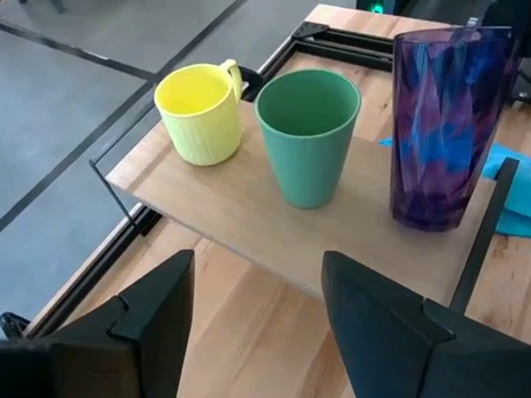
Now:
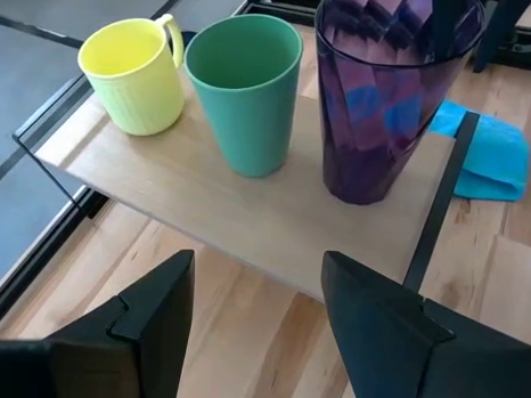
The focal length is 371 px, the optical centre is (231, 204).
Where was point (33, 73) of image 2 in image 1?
[78, 93]
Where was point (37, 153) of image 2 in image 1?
[107, 177]
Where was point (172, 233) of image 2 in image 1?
[222, 251]
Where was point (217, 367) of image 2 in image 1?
[260, 382]
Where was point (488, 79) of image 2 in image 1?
[526, 119]
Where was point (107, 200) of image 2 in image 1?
[159, 219]
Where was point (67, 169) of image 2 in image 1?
[134, 192]
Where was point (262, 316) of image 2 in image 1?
[304, 336]
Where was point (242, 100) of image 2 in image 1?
[305, 146]
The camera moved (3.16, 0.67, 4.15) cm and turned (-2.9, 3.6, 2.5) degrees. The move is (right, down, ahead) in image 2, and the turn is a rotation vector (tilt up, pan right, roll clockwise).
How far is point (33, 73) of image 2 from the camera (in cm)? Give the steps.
Match in image 1: (78, 93)
Lens distortion: small
Corrected for the turn = (78, 93) rotated by (2.9, -3.6, -2.5) degrees = (42, 76)
Shift in x = 42 − 33 = 9 px, too small to triangulate
Estimated depth ≈ 226.4 cm
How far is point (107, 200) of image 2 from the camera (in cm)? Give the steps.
Match in image 1: (159, 219)
Lens distortion: small
Corrected for the turn = (159, 219) rotated by (2.9, -3.6, -2.5) degrees = (135, 204)
Shift in x = 135 − 107 = 28 px
Pixels from centre = 135 − 231 = -96 px
Depth = (focal length × move right − pixels from centre × move ahead) / shift = (371 × 3.16 − (-96) × 4.15) / 28 = (1172.36 − (-398.4)) / 28 = 1570.76 / 28 = 56.1 cm
